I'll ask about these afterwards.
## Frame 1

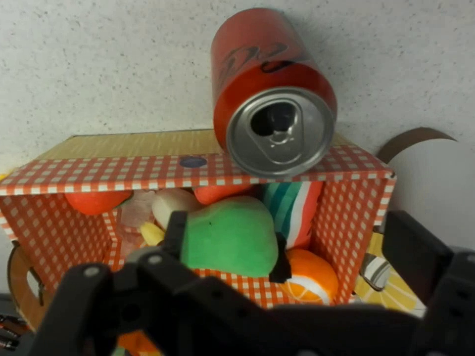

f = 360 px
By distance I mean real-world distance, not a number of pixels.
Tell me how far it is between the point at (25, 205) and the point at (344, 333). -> 0.247 m.
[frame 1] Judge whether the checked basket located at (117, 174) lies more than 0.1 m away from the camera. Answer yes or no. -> Yes.
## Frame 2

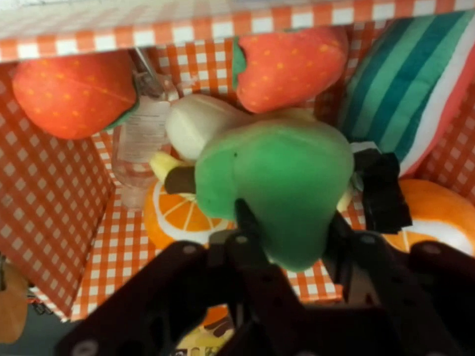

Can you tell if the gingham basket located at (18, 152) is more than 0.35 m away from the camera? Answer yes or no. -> No.
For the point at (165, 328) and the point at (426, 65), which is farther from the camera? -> The point at (426, 65).
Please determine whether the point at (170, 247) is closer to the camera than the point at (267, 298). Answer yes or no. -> No.
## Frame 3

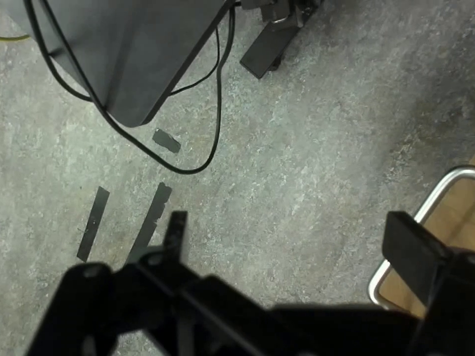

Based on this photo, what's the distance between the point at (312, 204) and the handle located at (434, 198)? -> 0.811 m.
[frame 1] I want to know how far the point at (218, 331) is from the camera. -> 0.082 m.
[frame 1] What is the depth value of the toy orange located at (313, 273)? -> 0.318 m.
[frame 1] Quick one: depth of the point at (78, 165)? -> 0.249 m.
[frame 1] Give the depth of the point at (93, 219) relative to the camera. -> 0.358 m.
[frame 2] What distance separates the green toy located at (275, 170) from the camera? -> 0.151 m.
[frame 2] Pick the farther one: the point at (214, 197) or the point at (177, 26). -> The point at (214, 197).
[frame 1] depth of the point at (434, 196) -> 0.273 m.
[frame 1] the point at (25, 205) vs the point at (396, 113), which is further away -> The point at (396, 113).
